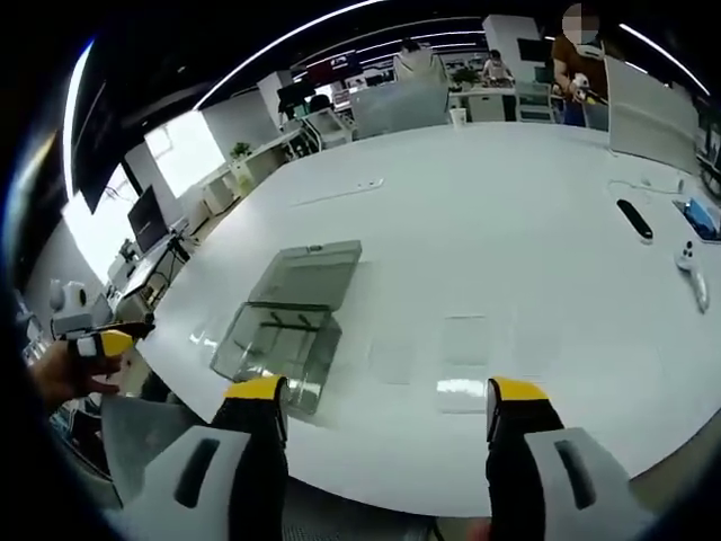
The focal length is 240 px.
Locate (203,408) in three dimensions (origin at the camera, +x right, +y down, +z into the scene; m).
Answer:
(-0.274, 0.208, 0.249)

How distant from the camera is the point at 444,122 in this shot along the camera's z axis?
3.316ft

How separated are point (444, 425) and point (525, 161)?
2.007 feet

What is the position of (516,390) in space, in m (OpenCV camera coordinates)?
(0.058, 0.049, 0.081)

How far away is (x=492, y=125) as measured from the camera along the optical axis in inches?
30.52

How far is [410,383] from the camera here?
8.69 inches

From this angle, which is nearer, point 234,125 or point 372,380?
point 372,380

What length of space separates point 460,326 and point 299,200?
0.603 m

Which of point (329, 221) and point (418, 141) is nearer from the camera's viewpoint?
point (329, 221)

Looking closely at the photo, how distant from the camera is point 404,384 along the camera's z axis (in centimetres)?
22.1

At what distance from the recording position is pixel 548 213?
32.7cm

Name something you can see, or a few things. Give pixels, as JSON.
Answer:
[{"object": "white controller", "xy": [687, 257]}]

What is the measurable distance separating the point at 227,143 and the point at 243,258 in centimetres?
532.1

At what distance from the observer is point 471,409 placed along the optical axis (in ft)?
0.601

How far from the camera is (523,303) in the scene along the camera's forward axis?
0.785 feet

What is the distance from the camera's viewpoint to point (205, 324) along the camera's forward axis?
0.390m

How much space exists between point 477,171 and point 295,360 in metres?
0.530
